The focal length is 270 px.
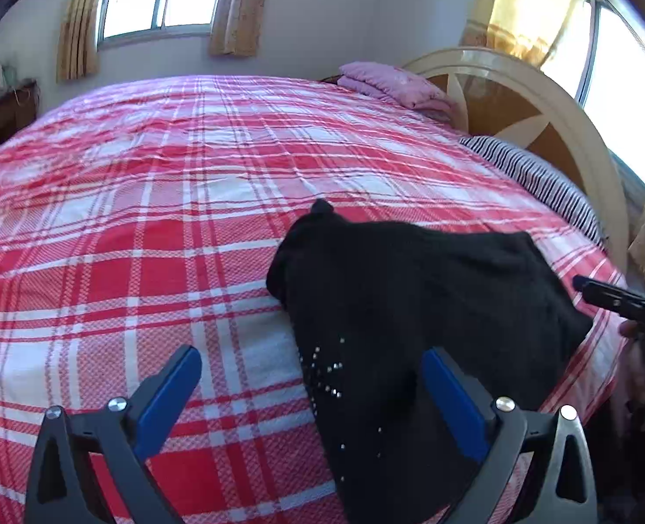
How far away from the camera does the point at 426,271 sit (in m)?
0.15

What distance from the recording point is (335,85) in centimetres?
112.8

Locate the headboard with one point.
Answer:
(535, 100)

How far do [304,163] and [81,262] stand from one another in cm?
26.1

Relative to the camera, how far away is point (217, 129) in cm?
35.3

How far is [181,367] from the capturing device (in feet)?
0.28

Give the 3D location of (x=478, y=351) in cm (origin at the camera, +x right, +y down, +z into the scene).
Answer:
(8.9, 4.9, 12.5)

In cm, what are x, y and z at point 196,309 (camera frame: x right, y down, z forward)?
(-7.2, 2.7, 13.8)

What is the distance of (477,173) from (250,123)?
1.742 ft

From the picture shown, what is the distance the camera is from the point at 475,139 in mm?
787

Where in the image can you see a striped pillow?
[535,179]

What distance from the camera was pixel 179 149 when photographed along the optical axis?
279 millimetres

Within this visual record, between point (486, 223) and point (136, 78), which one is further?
point (136, 78)

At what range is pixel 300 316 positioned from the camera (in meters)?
0.13

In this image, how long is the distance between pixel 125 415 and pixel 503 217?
1.528ft

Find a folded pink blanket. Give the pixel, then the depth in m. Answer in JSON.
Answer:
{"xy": [396, 87], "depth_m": 1.002}

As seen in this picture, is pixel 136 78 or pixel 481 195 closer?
pixel 481 195

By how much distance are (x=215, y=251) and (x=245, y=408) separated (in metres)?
0.11

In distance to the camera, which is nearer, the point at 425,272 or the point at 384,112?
the point at 425,272

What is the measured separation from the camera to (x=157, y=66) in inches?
51.28
